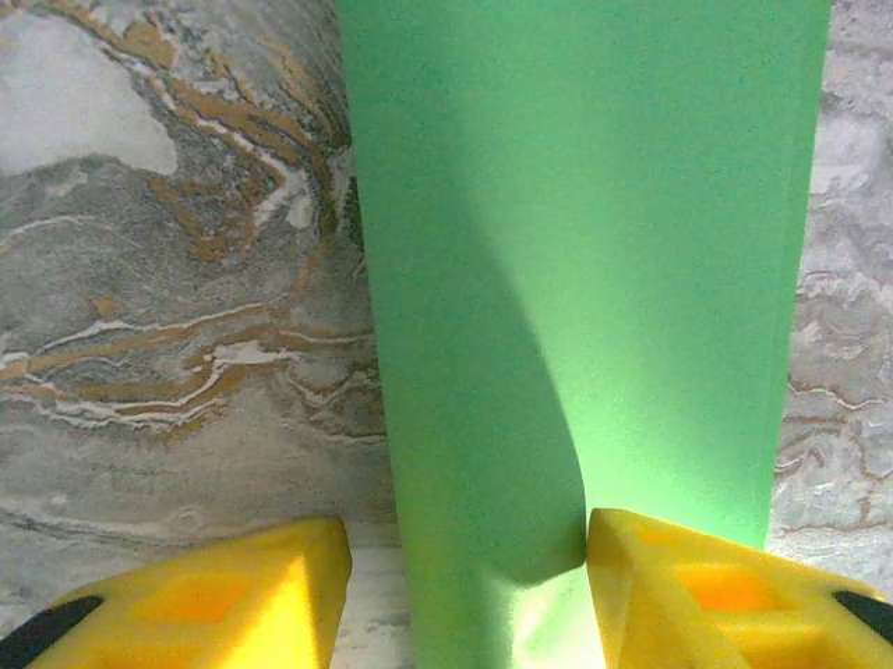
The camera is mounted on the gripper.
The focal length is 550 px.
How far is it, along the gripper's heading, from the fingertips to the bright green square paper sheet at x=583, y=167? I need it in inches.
0.8 in

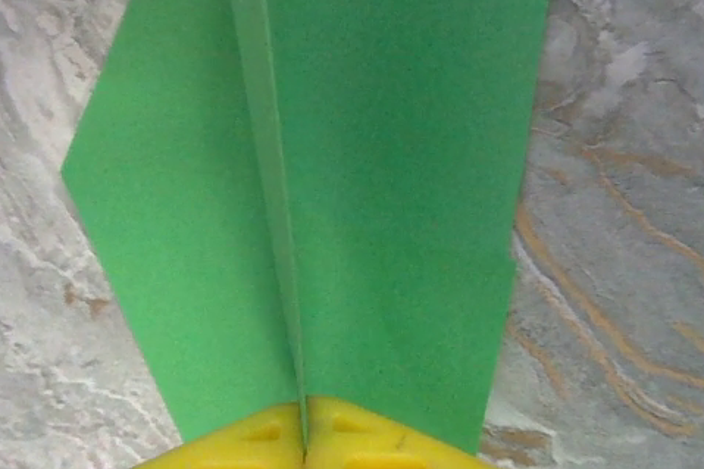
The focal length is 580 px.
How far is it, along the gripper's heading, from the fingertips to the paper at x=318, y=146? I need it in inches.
1.6 in

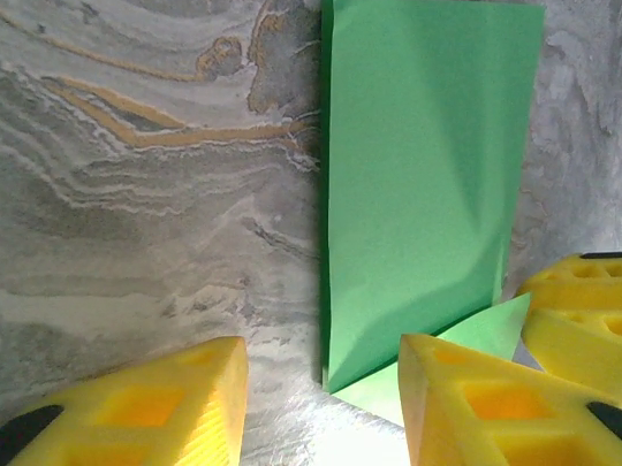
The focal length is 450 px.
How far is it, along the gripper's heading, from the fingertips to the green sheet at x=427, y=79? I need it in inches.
1.9 in

